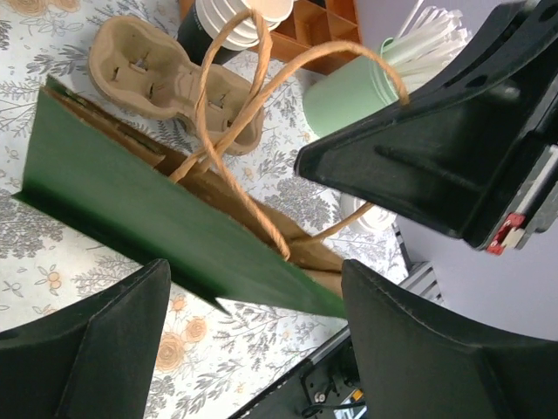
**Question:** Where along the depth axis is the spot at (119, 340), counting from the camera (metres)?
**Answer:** 0.093 m

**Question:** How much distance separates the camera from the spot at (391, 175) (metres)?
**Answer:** 0.172 m

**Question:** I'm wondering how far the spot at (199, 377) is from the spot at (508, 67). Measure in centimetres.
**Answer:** 42.1 cm

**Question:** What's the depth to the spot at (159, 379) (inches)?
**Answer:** 15.8 in

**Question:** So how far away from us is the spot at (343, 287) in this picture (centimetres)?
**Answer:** 14.6 cm

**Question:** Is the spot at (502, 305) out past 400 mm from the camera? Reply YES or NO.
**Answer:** YES

